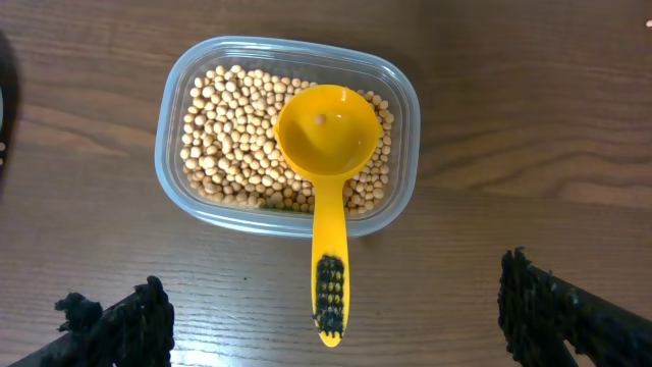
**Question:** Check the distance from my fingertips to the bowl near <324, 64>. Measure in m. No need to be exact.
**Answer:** ~0.17 m

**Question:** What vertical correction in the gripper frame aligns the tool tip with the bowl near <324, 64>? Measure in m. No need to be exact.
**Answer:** up: 0.05 m

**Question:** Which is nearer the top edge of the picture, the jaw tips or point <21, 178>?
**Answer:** point <21, 178>

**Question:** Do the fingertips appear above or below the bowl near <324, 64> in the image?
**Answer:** below

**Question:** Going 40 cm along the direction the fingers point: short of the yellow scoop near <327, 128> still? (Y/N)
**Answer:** N

